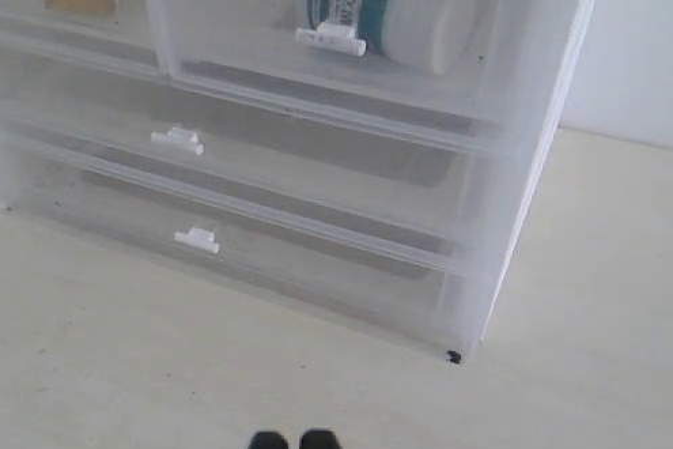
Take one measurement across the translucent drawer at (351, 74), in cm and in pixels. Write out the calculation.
Real span ≈ 18.1 cm
Opposite edges: (171, 74), (556, 74)
Apparent span = 556 − 171 = 385 px
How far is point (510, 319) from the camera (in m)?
0.43
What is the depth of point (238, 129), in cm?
35.9
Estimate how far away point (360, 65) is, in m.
0.30
